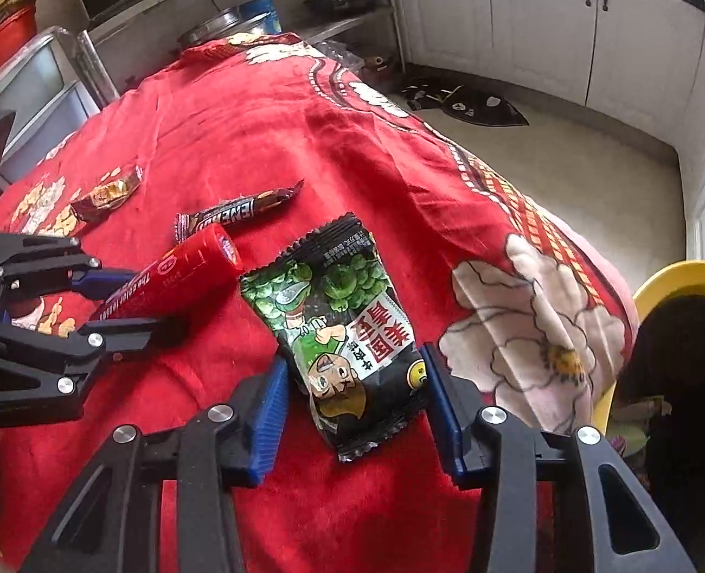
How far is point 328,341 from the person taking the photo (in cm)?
11.0

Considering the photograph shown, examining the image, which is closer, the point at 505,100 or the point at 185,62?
the point at 185,62

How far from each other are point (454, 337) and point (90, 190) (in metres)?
0.38

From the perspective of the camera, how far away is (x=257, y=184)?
197 millimetres

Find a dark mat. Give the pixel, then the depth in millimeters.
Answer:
(463, 102), 1162 millimeters

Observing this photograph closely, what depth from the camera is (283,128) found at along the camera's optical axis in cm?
23.3

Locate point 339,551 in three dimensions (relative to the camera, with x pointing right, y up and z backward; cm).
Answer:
(-0.5, -9.3, -8.9)

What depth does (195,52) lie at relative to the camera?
0.43m

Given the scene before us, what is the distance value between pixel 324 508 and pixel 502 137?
1245 millimetres

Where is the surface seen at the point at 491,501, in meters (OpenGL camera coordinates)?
(0.027, -0.042, -0.051)

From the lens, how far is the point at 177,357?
14.0 cm

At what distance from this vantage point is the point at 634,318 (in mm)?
117

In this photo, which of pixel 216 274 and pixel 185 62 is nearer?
pixel 216 274

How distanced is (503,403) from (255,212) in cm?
15.0

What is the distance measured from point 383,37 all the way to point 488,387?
1.61 meters

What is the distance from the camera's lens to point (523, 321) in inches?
4.55

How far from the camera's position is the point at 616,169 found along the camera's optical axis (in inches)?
33.01

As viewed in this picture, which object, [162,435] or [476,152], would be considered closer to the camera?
[162,435]
